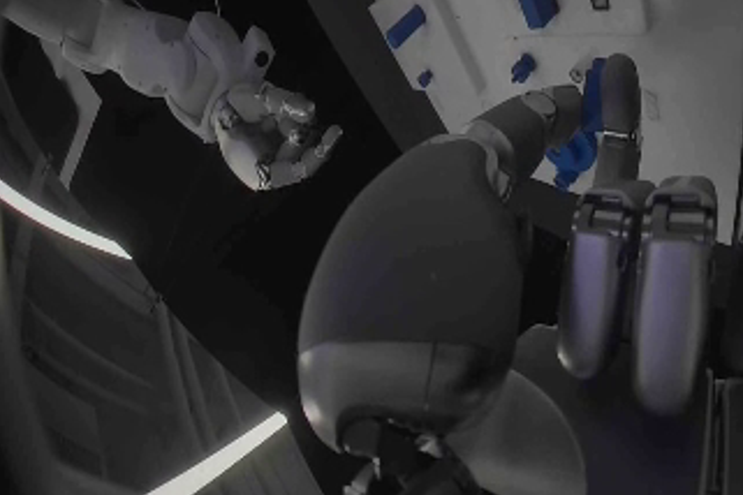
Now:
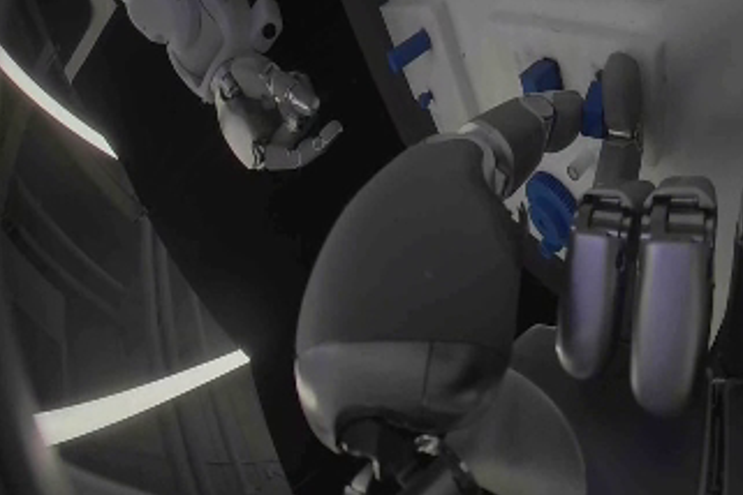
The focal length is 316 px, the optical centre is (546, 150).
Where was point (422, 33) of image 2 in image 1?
[415, 9]
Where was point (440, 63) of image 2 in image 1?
[436, 29]
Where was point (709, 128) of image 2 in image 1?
out of view
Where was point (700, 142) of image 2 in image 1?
out of view
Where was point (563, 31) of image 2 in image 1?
out of view
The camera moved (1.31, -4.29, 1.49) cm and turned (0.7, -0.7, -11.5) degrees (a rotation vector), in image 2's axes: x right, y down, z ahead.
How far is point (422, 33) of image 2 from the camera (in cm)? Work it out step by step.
Same point in image 1: (415, 9)
Lens distortion: too large to triangulate
Depth by eye ≈ 25.3 cm
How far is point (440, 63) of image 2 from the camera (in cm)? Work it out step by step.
Same point in image 1: (436, 29)
Lens distortion: too large to triangulate
Depth by eye ≈ 26.8 cm
